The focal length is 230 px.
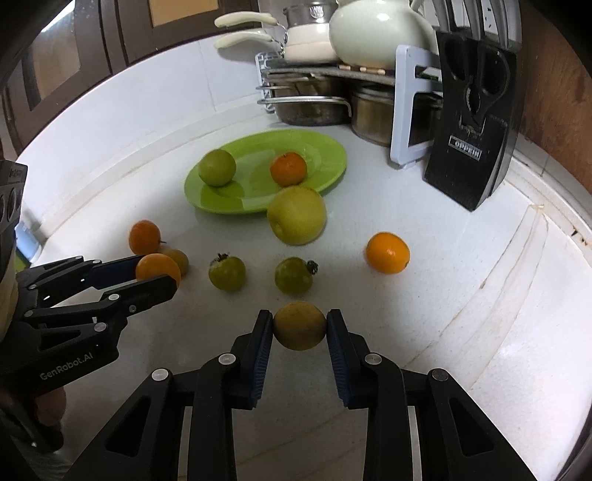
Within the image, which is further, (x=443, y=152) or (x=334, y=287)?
(x=443, y=152)

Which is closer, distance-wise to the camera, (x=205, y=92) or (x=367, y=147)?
(x=367, y=147)

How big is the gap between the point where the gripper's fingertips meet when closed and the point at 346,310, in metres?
0.047

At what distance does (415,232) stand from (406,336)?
108 millimetres

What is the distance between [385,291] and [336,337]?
95 mm

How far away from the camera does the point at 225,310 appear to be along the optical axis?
17.2 centimetres

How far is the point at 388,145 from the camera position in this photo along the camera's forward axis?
0.321 m

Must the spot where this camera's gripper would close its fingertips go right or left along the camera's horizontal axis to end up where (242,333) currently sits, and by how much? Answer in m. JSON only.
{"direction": "left", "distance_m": 0.044}

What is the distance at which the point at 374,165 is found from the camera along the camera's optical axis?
0.290m

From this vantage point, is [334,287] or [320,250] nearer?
[334,287]

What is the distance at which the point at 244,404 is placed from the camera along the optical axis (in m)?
0.061

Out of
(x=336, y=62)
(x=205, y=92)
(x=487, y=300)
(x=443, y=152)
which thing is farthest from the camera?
(x=205, y=92)

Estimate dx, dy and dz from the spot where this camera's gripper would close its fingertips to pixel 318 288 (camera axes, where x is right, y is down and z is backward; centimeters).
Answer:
(1.4, -1.0, -4.8)

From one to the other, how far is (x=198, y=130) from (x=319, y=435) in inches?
23.29

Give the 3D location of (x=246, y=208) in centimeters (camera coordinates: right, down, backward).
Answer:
(-5.4, -4.7, -22.2)

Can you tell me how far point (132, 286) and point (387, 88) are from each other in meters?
0.381

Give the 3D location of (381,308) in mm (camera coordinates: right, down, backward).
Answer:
(61, 41, -160)

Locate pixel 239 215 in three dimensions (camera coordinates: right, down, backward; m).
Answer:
(-0.067, -0.043, -0.245)

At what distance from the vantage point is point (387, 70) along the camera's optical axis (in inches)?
8.18

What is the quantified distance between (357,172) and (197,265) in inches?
8.85

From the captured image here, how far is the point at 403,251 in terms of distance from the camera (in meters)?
0.161

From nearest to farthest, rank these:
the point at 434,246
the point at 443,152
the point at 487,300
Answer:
the point at 487,300, the point at 434,246, the point at 443,152

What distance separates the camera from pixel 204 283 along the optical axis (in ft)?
0.624

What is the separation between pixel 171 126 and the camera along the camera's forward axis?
0.416m

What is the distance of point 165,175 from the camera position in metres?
0.352

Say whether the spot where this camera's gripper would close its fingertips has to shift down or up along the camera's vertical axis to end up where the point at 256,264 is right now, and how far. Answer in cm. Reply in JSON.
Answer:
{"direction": "up", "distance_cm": 2.7}
